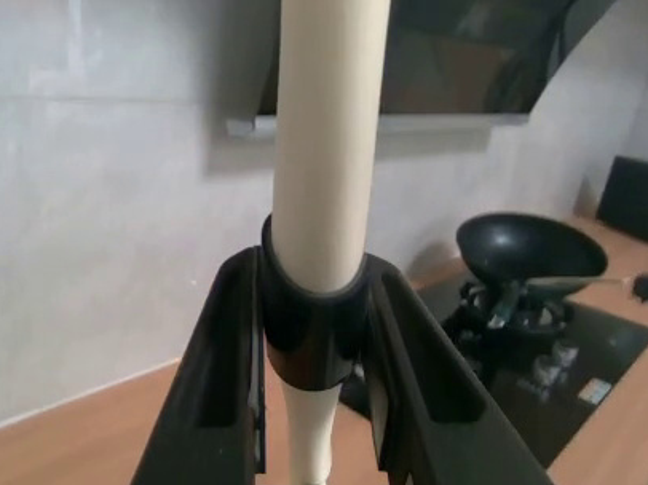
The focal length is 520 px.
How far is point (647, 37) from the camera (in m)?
1.49
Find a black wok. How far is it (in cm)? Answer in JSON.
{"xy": [519, 246], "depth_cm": 101.6}
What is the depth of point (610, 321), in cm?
95.7
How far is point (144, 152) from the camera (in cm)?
63.0
